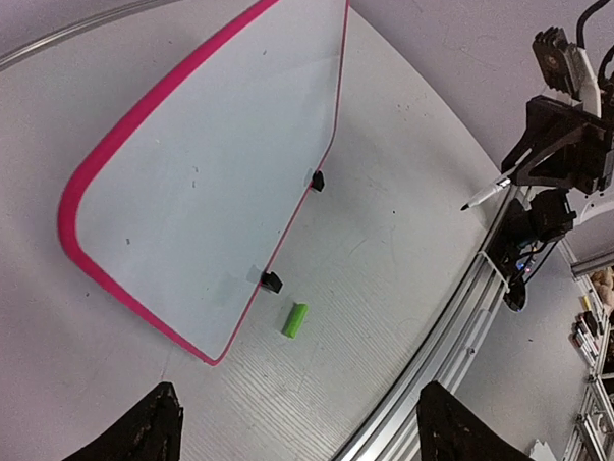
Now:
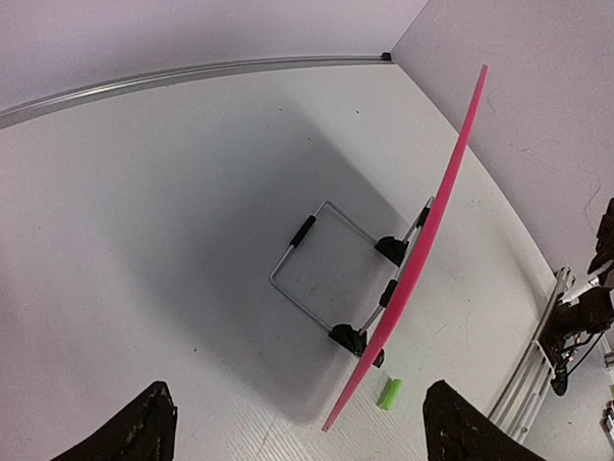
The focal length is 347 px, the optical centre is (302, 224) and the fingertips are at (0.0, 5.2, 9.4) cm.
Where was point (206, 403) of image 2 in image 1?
[103, 345]
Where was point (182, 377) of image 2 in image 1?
[78, 322]
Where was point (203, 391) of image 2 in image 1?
[99, 333]
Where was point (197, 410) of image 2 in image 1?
[95, 352]
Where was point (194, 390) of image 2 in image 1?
[91, 333]
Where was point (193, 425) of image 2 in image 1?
[94, 368]
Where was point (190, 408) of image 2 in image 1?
[89, 350]
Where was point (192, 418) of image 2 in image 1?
[92, 361]
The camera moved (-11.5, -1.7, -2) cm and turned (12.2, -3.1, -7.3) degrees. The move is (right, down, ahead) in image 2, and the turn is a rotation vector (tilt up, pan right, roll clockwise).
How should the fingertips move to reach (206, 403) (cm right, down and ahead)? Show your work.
In image 1: (103, 345)
Lens distortion: too large to triangulate
Depth ≈ 30.9 cm
Right of the camera ≈ -9.8 cm
Down from the camera ≈ 18.0 cm
Offset = (right, down, depth) - fingertips = (-9.8, 18.0, 30.9) - (0.0, 5.2, 9.4) = (-9.8, 12.8, 21.5) cm
Would closing now pinch that exact spot? no
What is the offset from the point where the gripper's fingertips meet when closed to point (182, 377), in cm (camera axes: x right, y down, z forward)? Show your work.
In image 1: (78, 322)
Lens distortion: too large to triangulate
Depth ≈ 31.2 cm
Right of the camera ≈ -12.1 cm
Down from the camera ≈ 15.4 cm
Offset = (right, down, depth) - fingertips = (-12.1, 15.4, 31.2) - (0.0, 5.2, 9.4) = (-12.1, 10.2, 21.8) cm
Would closing now pinch that exact spot? no
